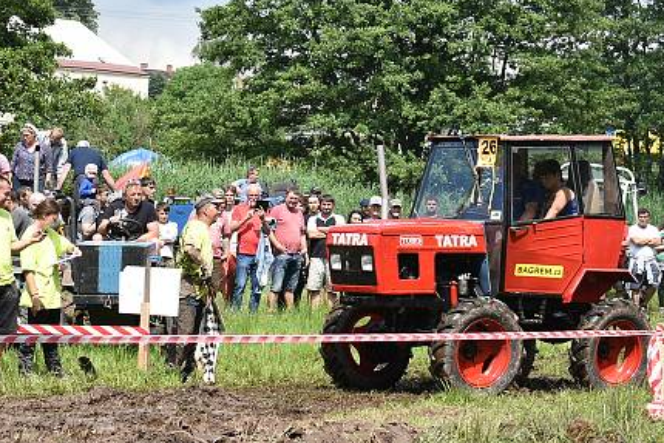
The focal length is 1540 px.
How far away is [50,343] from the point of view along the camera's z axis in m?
13.9

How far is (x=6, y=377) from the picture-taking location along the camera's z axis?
13.6m

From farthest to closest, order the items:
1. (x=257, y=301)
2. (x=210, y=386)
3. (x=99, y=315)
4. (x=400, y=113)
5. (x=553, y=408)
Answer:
1. (x=400, y=113)
2. (x=257, y=301)
3. (x=99, y=315)
4. (x=210, y=386)
5. (x=553, y=408)

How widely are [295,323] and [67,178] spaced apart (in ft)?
20.1

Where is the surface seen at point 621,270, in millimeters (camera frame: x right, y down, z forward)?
(2623, 447, 13925)

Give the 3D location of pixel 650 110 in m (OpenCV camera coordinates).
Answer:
(11.36, -3.96, 54.61)

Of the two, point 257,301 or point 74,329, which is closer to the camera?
point 74,329

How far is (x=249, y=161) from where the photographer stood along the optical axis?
152 ft

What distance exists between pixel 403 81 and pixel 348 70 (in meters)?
2.72

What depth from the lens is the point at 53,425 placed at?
10551mm

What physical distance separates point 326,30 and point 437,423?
33246mm

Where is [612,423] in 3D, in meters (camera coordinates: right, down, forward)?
(1.85, 1.34, 10.19)

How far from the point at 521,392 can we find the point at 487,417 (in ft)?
9.16

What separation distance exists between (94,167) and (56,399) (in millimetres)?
8443

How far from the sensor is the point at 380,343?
13.8m

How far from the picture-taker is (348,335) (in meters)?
13.0

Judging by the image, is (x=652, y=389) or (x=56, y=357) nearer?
(x=652, y=389)

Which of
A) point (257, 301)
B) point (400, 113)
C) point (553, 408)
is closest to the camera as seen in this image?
point (553, 408)

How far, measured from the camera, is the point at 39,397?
499 inches

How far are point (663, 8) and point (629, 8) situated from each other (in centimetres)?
127

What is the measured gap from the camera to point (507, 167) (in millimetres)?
13380

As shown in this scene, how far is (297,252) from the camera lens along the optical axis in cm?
2108

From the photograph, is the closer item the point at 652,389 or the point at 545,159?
the point at 652,389
